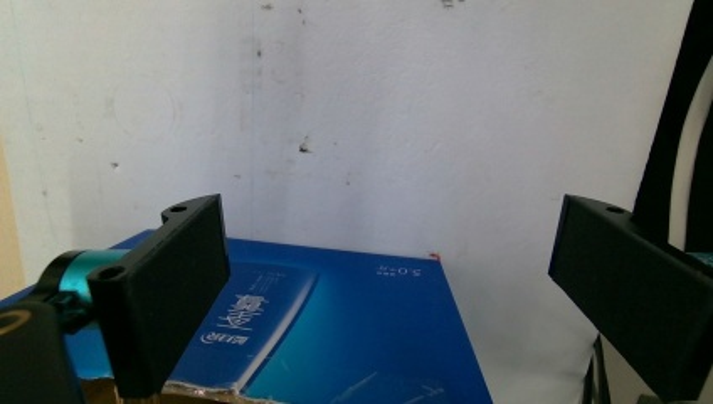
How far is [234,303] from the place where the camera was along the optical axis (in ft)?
0.671

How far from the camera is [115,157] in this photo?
290mm

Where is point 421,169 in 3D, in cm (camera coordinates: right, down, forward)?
(4.9, -2.5, 28.0)

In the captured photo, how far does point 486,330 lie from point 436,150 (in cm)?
16.2

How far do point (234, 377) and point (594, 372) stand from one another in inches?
12.21

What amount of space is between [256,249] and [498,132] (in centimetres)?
20.4

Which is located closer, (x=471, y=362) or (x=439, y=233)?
(x=471, y=362)

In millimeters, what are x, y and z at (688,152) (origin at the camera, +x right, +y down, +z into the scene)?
(266, -40, 290)

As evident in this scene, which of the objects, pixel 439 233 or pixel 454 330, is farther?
pixel 439 233

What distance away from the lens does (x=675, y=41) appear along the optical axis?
0.822ft

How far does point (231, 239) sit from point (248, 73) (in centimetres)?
13.1

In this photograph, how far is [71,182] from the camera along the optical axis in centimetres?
29.7

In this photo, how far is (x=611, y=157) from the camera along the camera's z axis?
0.891 ft

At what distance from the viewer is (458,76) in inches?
10.33

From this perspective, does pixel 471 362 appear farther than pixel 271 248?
No

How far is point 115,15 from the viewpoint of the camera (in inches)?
10.37

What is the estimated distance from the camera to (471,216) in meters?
0.288

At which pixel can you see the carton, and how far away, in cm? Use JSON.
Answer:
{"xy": [337, 337], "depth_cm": 18.5}
